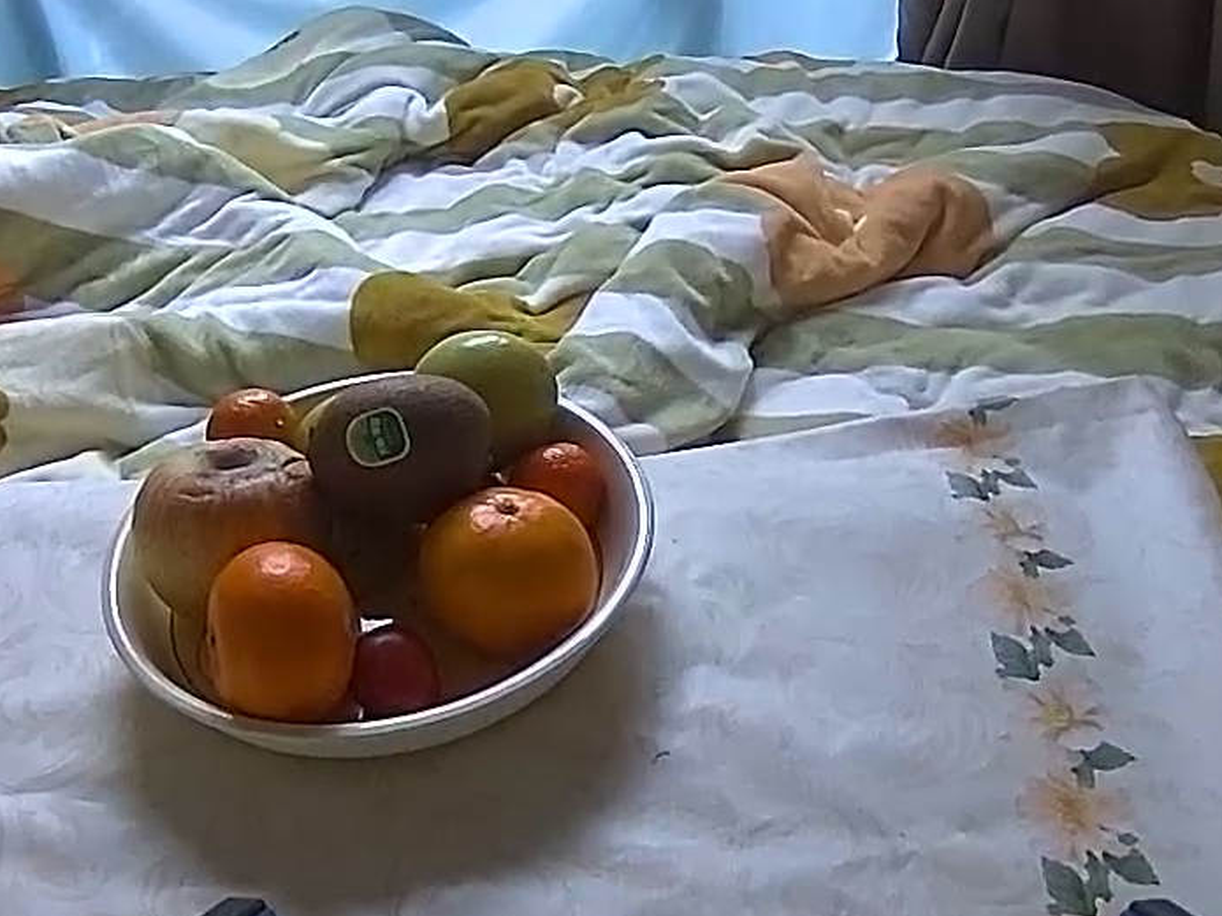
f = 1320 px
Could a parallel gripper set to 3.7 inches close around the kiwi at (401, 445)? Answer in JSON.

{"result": true}

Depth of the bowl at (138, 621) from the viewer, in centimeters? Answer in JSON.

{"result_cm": 42.2}

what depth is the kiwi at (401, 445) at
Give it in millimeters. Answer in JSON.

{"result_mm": 417}

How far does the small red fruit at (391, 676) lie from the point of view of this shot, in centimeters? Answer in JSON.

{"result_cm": 40.2}

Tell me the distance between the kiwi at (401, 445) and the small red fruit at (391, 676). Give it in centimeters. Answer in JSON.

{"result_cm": 7.5}

